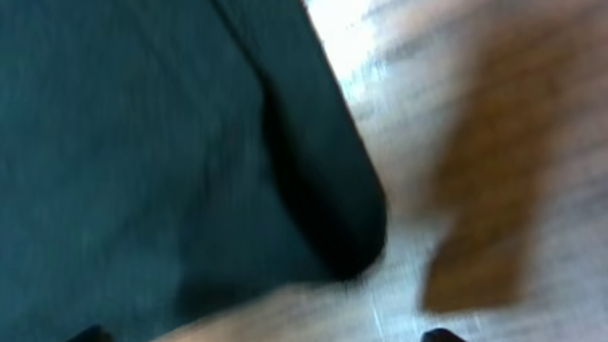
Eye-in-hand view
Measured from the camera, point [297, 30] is 0.09 m away.
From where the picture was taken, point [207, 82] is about 0.10 m away.
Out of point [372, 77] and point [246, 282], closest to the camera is point [372, 77].
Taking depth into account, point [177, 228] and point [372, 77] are 0.07 m apart.
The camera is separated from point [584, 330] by 0.10 m.
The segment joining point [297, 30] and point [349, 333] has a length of 0.08 m.
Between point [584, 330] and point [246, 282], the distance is 0.08 m.
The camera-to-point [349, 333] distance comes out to 0.11 m.
